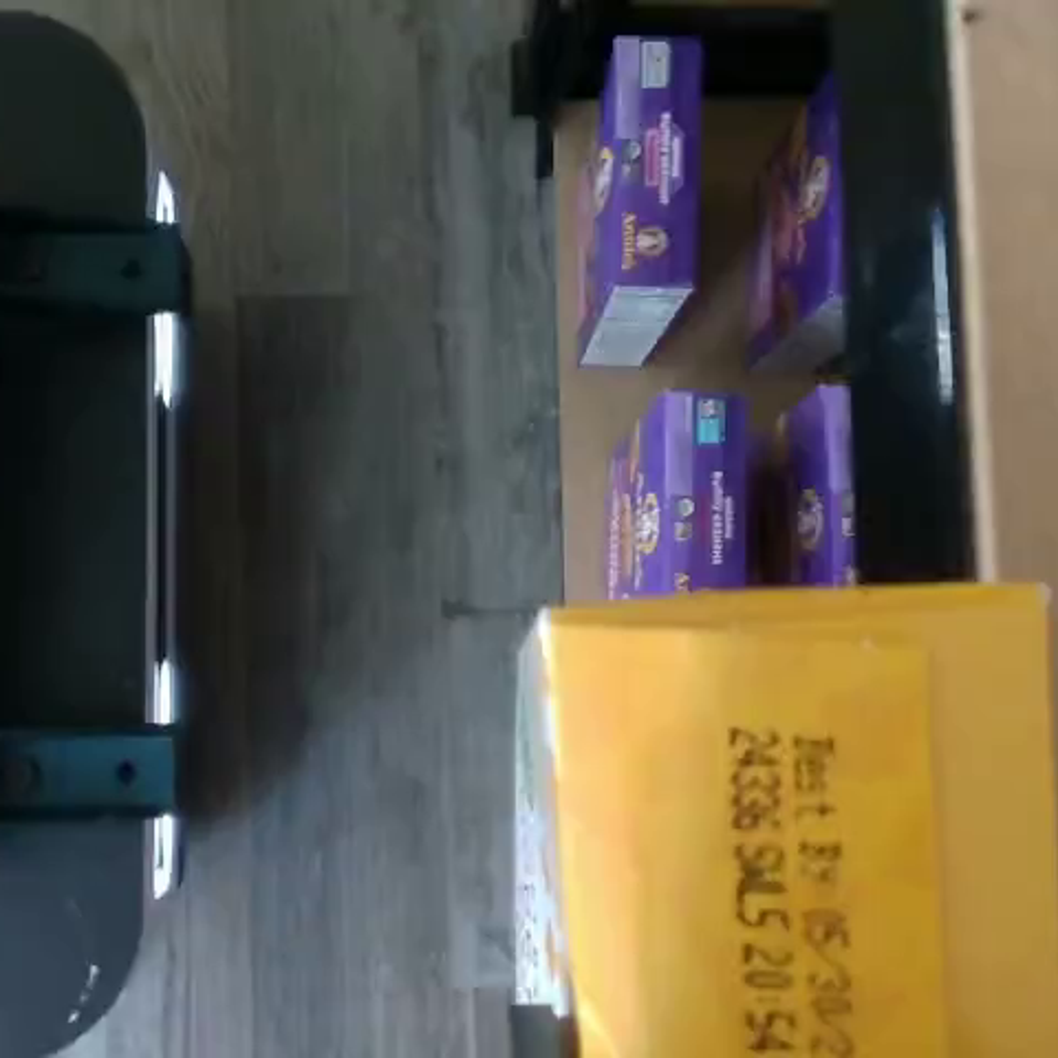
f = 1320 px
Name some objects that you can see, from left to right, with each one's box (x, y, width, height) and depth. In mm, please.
- black shelf frame: [511, 0, 465, 584]; 286 mm
- purple box: [580, 37, 121, 329]; 718 mm
- purple box: [606, 390, 141, 210]; 702 mm
- purple box: [749, 77, 95, 293]; 789 mm
- purple box: [778, 386, 79, 200]; 729 mm

